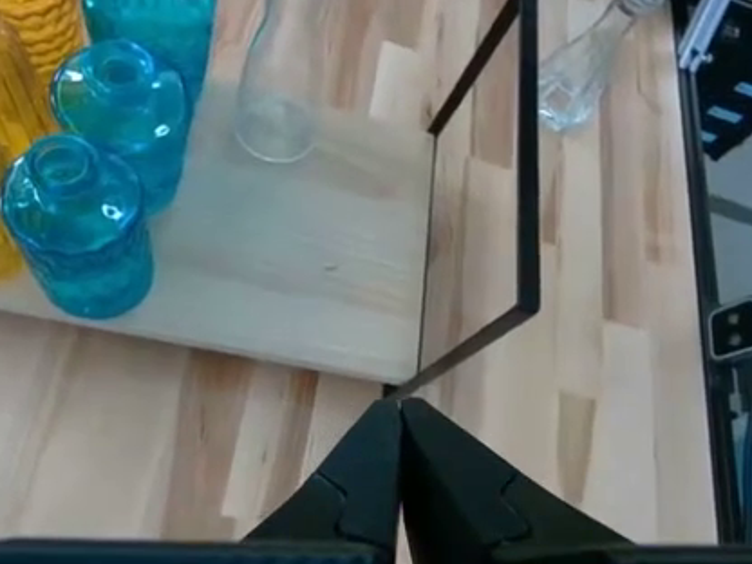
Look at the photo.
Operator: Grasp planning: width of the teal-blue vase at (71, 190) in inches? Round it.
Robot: 2 inches
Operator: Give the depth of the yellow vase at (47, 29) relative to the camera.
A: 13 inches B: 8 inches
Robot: A: 13 inches
